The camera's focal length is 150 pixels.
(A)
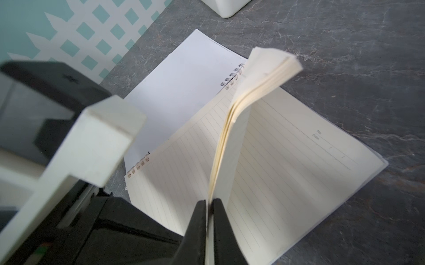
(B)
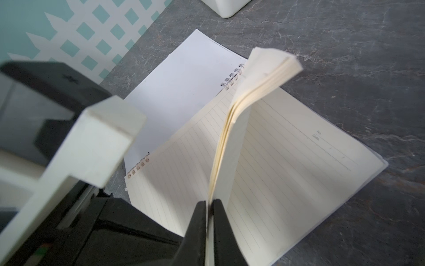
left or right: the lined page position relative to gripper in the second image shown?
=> right
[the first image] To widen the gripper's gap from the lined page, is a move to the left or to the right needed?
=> left
